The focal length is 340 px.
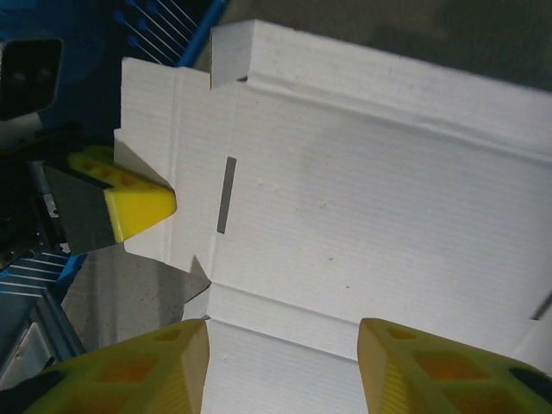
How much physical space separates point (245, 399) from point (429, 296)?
0.157m

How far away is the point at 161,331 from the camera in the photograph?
0.271 ft

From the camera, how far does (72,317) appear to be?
611 mm

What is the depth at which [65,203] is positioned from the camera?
0.606 feet

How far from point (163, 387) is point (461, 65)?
41.6 cm

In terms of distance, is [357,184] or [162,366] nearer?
[162,366]

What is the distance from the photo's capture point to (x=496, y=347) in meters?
0.198

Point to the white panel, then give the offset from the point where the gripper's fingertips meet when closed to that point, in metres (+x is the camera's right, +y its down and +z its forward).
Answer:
(362, 207), offset (0.045, -0.036, 0.090)

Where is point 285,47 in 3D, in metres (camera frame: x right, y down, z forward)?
(0.004, -0.075, 0.154)

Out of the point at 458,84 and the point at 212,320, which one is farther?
the point at 212,320

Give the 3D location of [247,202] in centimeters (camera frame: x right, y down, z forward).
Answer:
(-1.7, -0.5, 19.4)

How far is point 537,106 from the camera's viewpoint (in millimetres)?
147

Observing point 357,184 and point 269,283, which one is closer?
point 357,184

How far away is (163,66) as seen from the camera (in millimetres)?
171

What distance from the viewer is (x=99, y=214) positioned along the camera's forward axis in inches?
7.30

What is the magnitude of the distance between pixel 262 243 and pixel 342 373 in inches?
4.33

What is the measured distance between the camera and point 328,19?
493 mm

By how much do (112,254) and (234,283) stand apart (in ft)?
1.536
